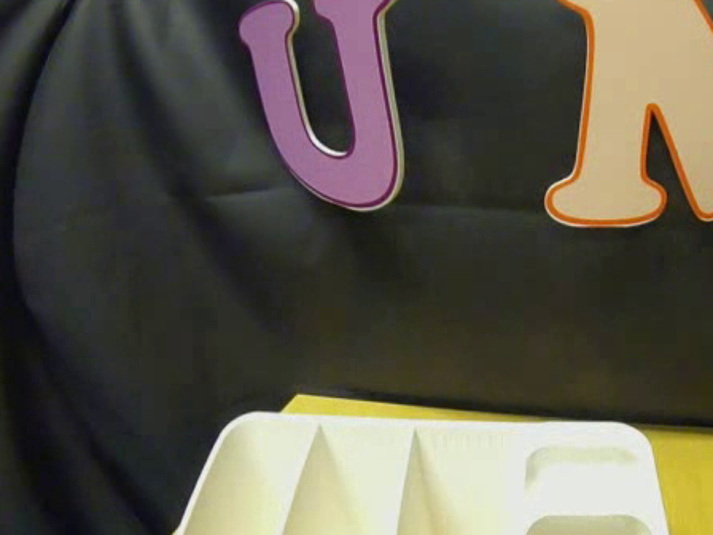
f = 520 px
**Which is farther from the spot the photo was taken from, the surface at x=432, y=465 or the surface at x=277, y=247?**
The surface at x=277, y=247.

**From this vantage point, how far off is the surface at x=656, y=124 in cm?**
39.2 centimetres.

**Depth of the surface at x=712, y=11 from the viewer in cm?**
33.0 centimetres.

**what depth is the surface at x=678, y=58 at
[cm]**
35.9 centimetres.

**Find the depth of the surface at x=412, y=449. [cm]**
37.2 centimetres.

